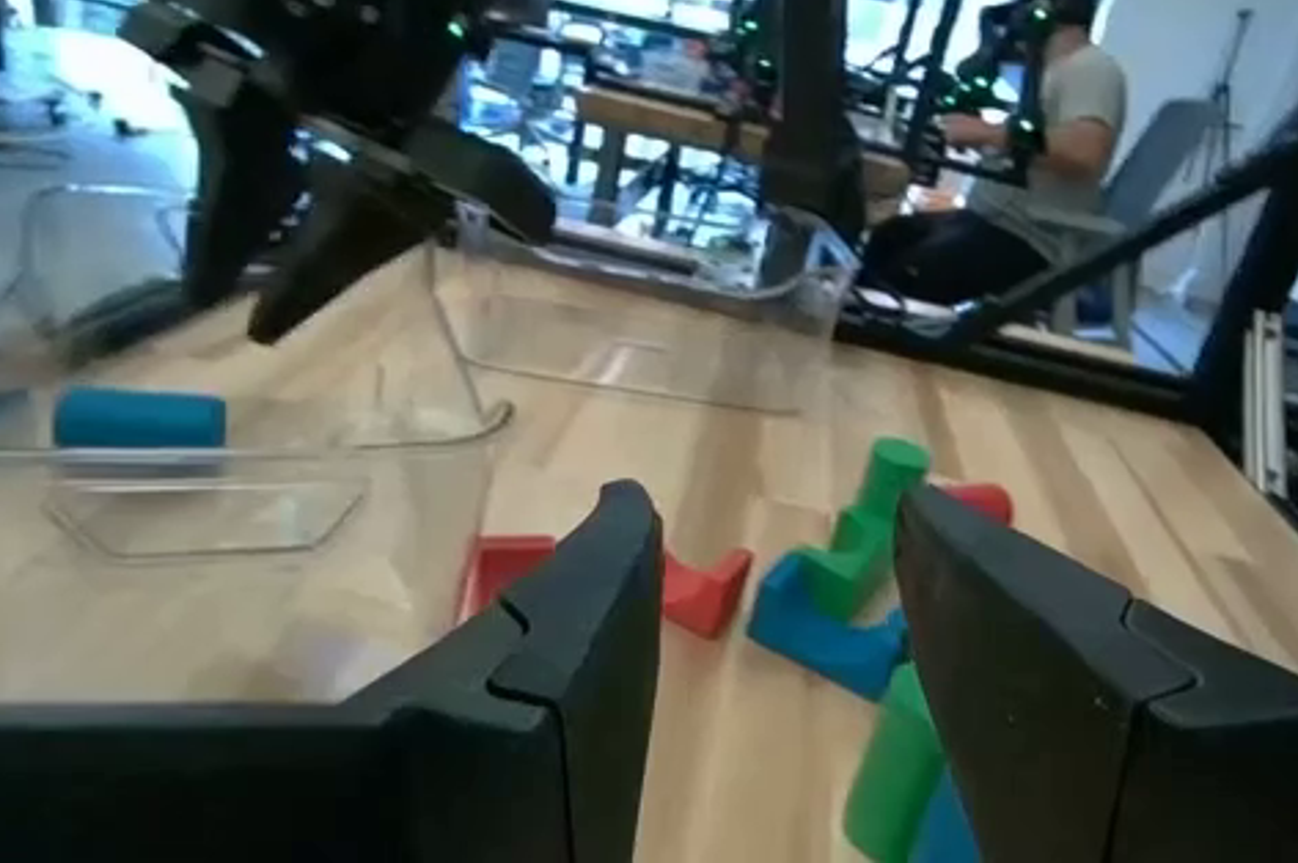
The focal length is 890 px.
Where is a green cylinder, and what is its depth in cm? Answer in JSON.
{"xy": [903, 757], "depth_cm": 25.2}
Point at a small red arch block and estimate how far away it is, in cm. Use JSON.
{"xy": [702, 592], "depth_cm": 32.8}
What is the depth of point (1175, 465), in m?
0.535
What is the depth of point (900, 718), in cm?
25.3
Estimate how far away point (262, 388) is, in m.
0.418
